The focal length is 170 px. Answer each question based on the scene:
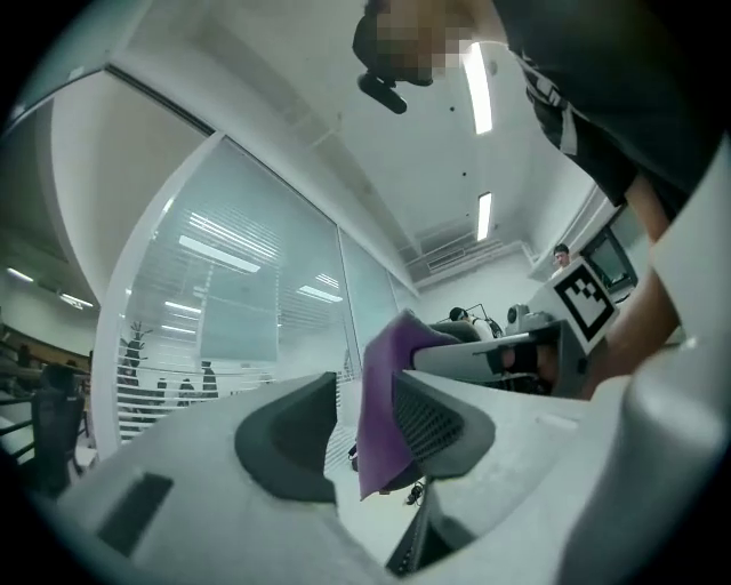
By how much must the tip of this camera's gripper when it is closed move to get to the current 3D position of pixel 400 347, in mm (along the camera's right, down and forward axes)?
(23, 0, 42)

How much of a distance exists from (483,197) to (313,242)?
98.22 inches

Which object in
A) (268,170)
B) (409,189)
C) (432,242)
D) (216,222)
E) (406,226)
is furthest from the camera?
(432,242)

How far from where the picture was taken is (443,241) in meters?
3.851

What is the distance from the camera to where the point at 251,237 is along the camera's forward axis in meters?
0.695

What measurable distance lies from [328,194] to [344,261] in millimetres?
776

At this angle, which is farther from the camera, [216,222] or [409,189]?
[409,189]

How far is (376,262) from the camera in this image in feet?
7.037

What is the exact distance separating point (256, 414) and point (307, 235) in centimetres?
115.9

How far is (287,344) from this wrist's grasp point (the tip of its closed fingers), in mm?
704

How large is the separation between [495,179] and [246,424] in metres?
3.821

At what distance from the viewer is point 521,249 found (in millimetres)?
3473

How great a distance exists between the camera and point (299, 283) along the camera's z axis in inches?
34.69

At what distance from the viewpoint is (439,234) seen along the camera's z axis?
3602 mm

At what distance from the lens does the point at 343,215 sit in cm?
169.7

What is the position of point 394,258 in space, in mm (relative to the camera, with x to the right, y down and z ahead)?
(532, -585, 3208)

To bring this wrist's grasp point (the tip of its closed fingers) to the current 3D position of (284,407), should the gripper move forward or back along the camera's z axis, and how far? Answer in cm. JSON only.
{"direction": "back", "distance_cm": 5.7}

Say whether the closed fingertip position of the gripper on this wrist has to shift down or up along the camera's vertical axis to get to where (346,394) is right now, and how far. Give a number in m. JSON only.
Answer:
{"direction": "down", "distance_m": 0.384}

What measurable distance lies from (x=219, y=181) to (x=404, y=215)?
9.398ft

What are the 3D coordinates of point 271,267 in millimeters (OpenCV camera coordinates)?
(-448, -102, 749)

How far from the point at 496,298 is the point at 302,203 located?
431.7 cm

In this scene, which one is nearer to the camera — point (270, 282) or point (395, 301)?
point (270, 282)

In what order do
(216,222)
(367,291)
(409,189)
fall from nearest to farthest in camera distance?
1. (216,222)
2. (367,291)
3. (409,189)

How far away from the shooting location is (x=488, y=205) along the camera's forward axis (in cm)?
219.4

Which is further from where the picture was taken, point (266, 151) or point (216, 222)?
point (266, 151)

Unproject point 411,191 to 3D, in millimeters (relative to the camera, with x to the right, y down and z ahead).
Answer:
(723, -1574, 2498)

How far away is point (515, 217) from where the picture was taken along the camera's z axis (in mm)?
3259
